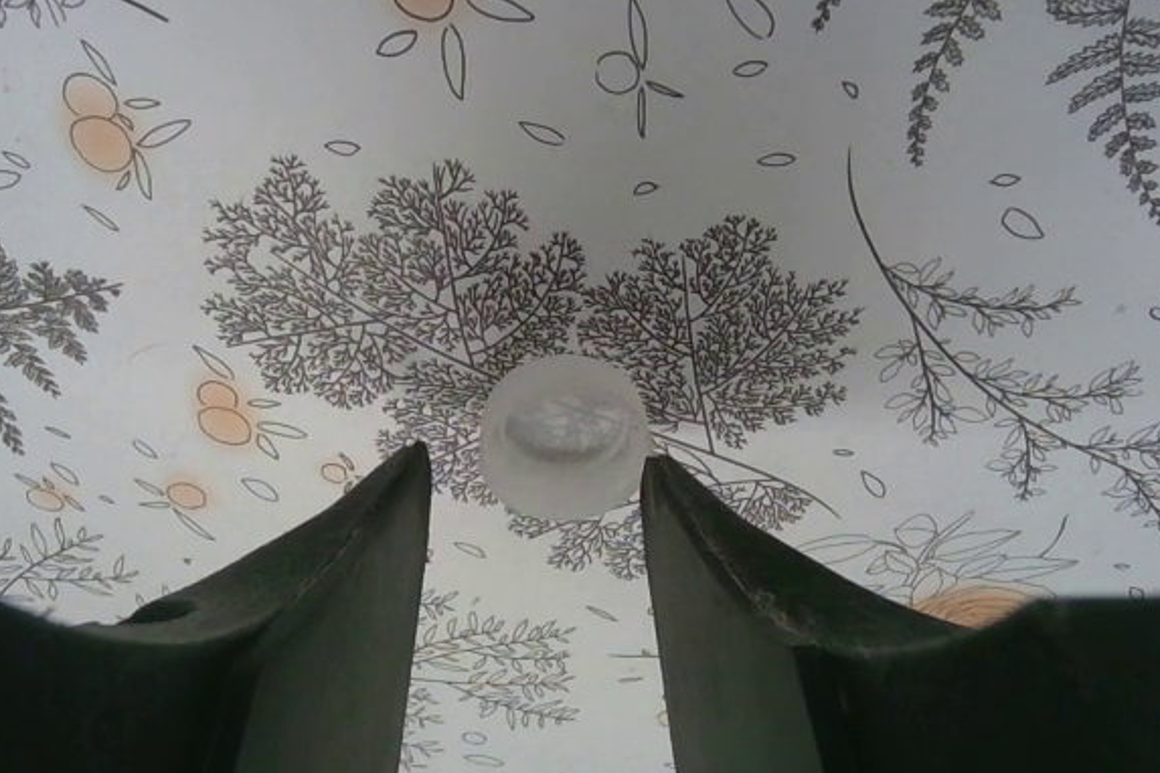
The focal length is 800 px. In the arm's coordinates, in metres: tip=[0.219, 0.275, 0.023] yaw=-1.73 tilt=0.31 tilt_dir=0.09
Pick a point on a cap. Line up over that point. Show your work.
Cap: at (565, 434)
Going straight down, the gripper lands at: (538, 445)
Gap right in the picture ~ 0.005 m
Gap up in the picture ~ 0.003 m
Picture right, in the arm's axes = (cos(yaw), sin(yaw)) = (cos(-1.73), sin(-1.73)) = (-0.159, -0.987)
Picture up, in the arm's axes = (-sin(yaw), cos(yaw)) = (0.987, -0.159)
Move = gap right * picture right + gap up * picture up = 0.005 * (-0.159, -0.987) + 0.003 * (0.987, -0.159) = (0.002, -0.005) m
Goal = tip + move = (0.219, 0.275) + (0.002, -0.005) = (0.221, 0.270) m
Length of the move = sqrt(0.002**2 + (-0.005)**2) = 0.005 m
Lined up before moving (within 0.02 m)? 0.005 < 0.02, so yes
